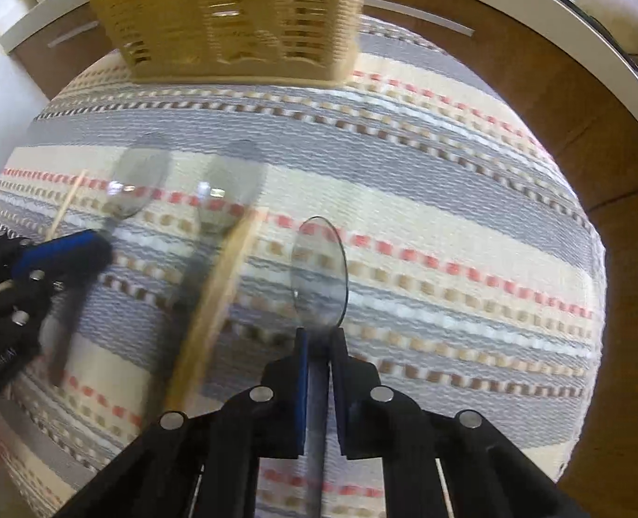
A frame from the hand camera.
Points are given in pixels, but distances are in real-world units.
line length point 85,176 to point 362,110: 8 inches
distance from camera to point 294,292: 5 inches
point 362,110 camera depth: 6 inches
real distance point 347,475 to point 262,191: 6 inches
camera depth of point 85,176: 6 inches
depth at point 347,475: 4 inches
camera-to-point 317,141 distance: 6 inches
